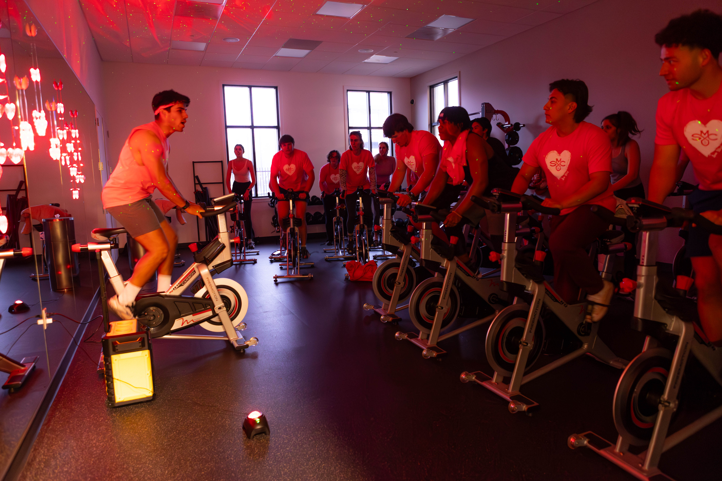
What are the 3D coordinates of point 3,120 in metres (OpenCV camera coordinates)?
(-1.48, -0.50, 1.85)

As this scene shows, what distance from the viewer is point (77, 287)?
132 inches

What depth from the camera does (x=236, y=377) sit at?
254 cm

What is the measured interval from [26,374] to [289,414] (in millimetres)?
1225

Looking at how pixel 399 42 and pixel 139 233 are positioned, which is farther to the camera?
pixel 399 42

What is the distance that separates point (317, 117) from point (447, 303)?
24.6 feet

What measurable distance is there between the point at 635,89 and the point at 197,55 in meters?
6.61

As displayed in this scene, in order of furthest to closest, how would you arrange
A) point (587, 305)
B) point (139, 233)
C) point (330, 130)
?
point (330, 130) → point (139, 233) → point (587, 305)

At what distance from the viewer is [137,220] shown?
271 cm

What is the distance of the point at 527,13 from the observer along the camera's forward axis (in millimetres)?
5992

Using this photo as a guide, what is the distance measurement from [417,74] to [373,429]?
29.8ft

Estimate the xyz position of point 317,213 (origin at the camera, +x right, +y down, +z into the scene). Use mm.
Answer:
(-871, -534, 9008)

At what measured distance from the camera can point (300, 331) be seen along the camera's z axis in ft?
10.9

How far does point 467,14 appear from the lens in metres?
5.98

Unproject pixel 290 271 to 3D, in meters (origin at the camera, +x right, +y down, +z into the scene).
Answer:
(-0.90, 0.39, 5.72)

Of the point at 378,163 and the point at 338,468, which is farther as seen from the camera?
the point at 378,163

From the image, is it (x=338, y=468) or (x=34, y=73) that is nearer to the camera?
(x=338, y=468)

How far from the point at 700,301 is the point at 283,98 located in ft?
28.0

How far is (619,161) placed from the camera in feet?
13.3

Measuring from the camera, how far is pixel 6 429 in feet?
5.57

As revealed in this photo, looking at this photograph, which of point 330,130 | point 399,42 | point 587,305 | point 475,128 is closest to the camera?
point 587,305

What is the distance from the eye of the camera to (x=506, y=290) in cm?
218

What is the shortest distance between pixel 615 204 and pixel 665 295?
32.3 inches
